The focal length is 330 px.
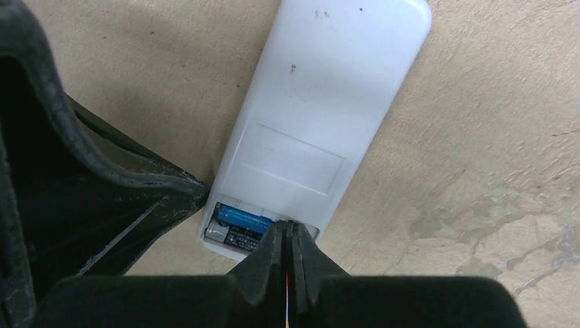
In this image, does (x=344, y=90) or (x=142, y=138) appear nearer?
(x=344, y=90)

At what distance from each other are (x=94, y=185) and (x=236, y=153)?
6.0 cm

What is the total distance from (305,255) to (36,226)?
70 mm

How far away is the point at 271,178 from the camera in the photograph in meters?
0.139

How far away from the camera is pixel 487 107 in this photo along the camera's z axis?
0.148m

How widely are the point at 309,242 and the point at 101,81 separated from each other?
4.36 inches

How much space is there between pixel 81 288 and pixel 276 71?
0.340ft

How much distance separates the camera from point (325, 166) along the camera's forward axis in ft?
0.449

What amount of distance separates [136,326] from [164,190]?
0.087 m

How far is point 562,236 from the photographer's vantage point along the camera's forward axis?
17.0 cm

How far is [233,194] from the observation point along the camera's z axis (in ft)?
0.466

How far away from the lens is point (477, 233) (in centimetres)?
16.9

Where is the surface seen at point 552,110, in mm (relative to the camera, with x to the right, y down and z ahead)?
(119, -24, 149)

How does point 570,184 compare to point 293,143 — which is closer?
point 293,143

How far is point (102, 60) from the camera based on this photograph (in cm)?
14.0

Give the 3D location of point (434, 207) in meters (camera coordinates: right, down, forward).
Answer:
(0.071, 0.021, 0.164)

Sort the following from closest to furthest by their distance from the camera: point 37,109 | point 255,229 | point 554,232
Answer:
1. point 37,109
2. point 255,229
3. point 554,232

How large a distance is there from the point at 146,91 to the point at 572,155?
0.652 feet

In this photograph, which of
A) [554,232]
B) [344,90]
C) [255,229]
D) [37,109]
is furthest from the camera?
[554,232]

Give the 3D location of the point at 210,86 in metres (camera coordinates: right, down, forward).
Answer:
(-0.034, -0.033, 0.144)

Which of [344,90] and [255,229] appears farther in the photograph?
[255,229]

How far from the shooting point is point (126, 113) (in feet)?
0.482

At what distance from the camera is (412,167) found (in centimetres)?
15.7
